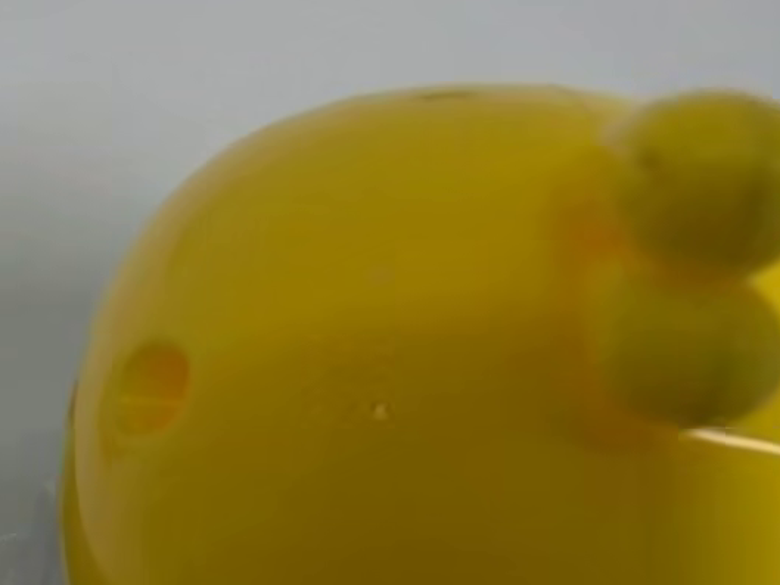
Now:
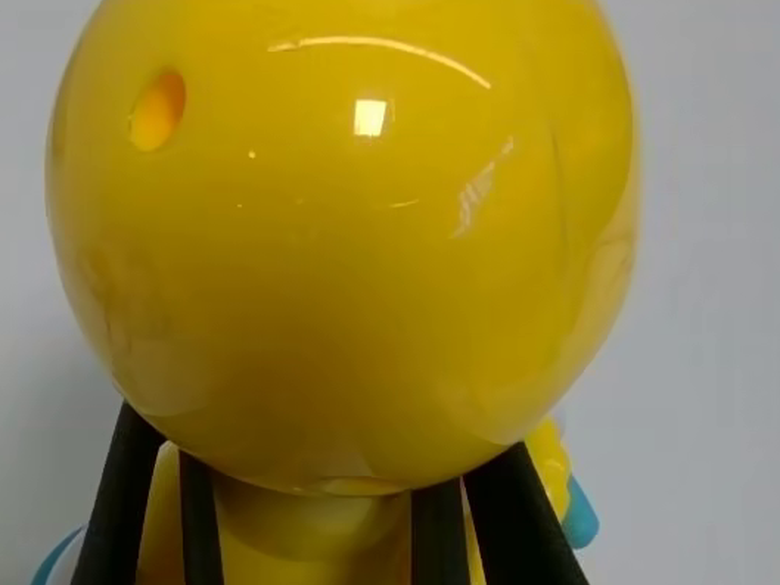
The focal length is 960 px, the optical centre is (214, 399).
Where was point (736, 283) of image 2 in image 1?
out of view
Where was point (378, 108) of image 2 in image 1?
moved
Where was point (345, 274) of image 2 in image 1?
moved
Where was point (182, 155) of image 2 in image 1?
moved
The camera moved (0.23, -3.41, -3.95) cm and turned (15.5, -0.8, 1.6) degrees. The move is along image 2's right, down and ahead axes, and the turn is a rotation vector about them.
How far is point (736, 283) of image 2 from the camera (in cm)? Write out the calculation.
Same point in image 1: out of view, so can't triangulate
Estimated depth ~ 27.4 cm
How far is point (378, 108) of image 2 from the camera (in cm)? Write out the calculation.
Same point in image 1: it moved, so can't triangulate
Estimated depth ~ 6.9 cm
